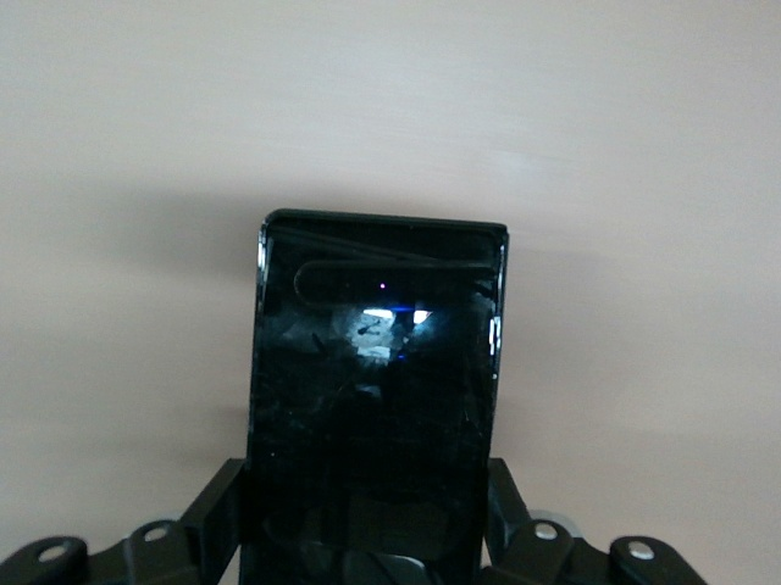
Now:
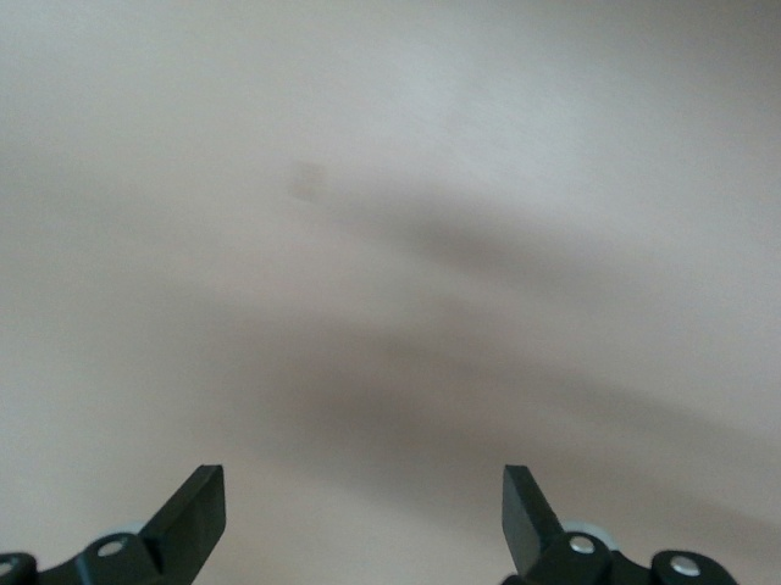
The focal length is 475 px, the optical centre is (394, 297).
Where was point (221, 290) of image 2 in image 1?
hidden
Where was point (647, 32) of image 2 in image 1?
out of view
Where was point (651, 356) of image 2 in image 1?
out of view
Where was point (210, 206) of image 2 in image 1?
hidden
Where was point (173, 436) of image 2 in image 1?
out of view
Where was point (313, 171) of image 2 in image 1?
[544, 170]
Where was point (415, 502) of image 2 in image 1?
out of view
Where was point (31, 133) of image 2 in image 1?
out of view
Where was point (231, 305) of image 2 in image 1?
hidden
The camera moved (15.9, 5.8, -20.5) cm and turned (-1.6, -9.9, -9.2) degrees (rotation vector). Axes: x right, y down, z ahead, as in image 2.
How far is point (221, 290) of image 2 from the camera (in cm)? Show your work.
In image 1: hidden, so can't triangulate
Estimated depth ≈ 41.3 cm
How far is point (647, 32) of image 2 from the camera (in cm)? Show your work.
In image 1: out of view, so can't triangulate
Estimated depth ≈ 30.6 cm
